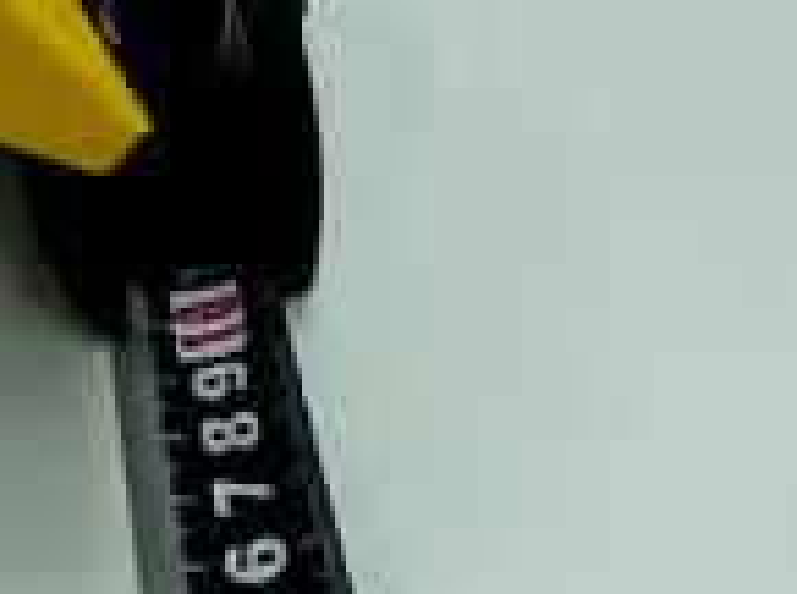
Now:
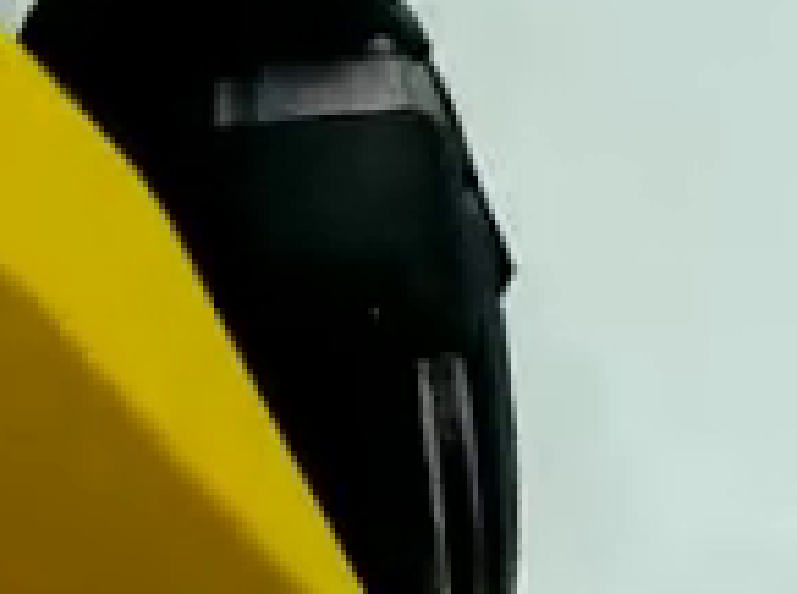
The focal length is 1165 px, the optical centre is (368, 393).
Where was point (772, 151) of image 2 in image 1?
out of view
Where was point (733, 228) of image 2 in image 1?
out of view
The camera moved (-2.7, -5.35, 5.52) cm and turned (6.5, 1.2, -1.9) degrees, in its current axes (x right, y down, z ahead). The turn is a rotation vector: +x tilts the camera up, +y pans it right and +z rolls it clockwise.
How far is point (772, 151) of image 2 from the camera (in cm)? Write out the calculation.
Same point in image 1: out of view, so can't triangulate
Depth by eye ≈ 22.9 cm
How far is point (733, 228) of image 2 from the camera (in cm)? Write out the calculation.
Same point in image 1: out of view, so can't triangulate
Depth by eye ≈ 21.2 cm
